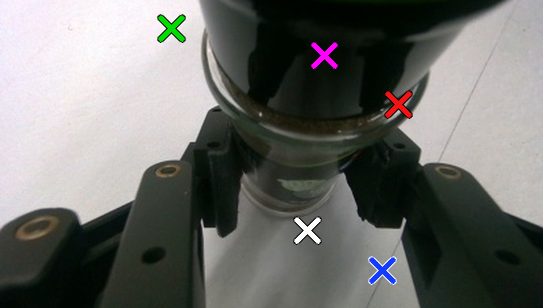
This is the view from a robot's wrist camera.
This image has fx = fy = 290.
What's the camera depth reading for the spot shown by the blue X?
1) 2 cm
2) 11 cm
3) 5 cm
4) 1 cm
2
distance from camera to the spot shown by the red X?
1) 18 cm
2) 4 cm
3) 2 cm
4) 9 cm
2
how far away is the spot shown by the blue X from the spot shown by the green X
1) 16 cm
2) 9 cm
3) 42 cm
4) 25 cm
1
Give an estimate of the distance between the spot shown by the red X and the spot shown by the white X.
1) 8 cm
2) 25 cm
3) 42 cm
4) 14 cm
1
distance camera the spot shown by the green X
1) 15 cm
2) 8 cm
1
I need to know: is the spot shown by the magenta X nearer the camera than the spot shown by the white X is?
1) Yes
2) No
1
